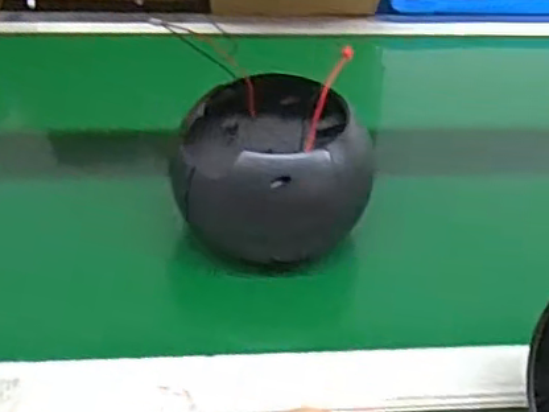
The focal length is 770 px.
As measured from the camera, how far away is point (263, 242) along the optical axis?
0.466m

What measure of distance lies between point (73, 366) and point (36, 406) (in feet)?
0.093

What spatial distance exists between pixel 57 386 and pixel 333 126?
225mm

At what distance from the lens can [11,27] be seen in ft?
2.355

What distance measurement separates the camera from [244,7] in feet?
2.498

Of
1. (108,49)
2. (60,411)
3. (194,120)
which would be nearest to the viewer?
(60,411)

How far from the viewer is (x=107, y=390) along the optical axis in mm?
416

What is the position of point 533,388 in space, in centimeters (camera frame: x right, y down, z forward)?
(12.6, 8.8, 37.6)

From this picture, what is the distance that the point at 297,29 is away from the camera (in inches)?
30.06

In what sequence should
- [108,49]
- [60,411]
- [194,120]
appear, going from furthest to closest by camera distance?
[108,49] > [194,120] > [60,411]

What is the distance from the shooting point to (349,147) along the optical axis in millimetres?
471

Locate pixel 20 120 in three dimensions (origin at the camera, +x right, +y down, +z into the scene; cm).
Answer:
(-28.4, -9.6, 85.3)

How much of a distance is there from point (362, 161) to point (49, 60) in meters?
0.459

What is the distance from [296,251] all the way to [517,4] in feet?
1.556

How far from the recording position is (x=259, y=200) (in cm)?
45.2

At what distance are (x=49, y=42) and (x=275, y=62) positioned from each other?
237 millimetres

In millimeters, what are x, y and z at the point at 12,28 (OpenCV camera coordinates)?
(-249, -169, 719)

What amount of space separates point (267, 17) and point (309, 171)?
365 millimetres

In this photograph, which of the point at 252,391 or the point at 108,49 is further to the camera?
the point at 108,49

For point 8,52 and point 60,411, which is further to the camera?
point 8,52

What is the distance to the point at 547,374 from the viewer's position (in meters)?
0.374

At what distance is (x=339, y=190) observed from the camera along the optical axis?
0.464 m
